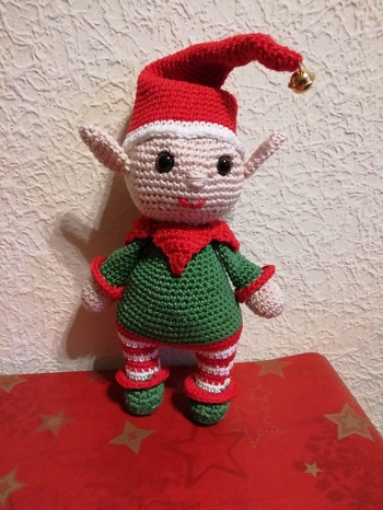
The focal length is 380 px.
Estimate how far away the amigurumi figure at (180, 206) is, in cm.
27.2
